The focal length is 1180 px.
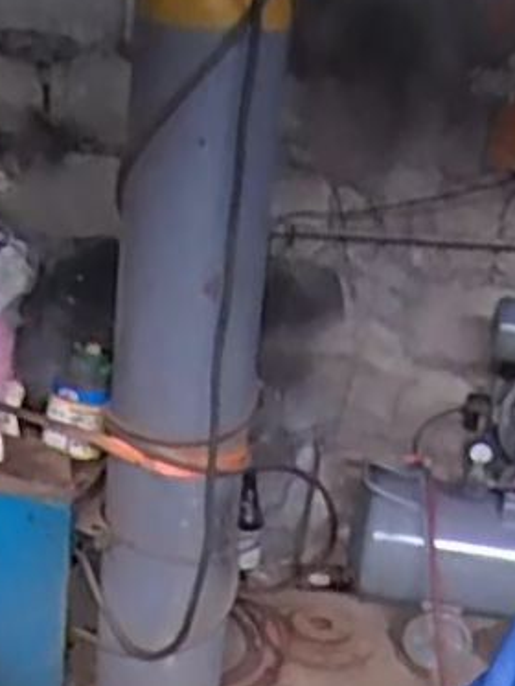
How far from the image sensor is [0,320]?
237.0cm

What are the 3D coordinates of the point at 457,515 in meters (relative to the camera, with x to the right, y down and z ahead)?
(0.418, 0.363, 2.476)

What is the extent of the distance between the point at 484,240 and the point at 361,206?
10.88 inches

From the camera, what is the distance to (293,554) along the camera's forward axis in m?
2.83

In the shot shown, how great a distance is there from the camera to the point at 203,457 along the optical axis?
1692 millimetres

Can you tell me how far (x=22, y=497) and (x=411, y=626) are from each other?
43.48 inches

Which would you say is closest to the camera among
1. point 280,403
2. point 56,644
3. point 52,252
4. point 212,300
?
point 212,300

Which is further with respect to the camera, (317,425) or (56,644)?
(317,425)

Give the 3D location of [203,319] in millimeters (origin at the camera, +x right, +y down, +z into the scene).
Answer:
(-76, -32, 1658)

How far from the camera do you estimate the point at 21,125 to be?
2.36 meters

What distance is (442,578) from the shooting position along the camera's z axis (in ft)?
8.46

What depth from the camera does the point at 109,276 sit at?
104.88 inches

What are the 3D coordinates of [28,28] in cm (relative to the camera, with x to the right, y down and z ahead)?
(-42.5, -57.6, 224.4)

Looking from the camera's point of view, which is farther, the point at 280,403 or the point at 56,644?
the point at 280,403

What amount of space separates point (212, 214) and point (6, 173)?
2.723ft

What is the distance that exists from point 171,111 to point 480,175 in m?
1.10

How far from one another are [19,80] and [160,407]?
2.974ft

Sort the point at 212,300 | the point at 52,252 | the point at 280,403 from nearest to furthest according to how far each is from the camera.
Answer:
the point at 212,300
the point at 52,252
the point at 280,403

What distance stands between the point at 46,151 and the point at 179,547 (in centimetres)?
99.6

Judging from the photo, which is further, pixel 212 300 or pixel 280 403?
pixel 280 403

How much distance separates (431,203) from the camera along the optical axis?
2.50m

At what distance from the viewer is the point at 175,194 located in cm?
154.6

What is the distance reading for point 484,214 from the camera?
8.238 feet
